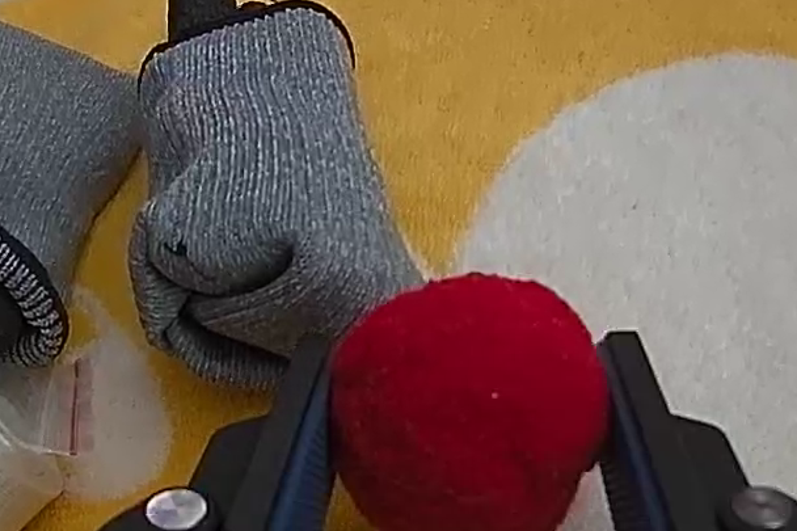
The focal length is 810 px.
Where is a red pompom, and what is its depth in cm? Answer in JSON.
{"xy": [469, 405], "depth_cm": 9.8}
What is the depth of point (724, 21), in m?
0.213
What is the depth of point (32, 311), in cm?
15.4
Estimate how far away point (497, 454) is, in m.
0.097
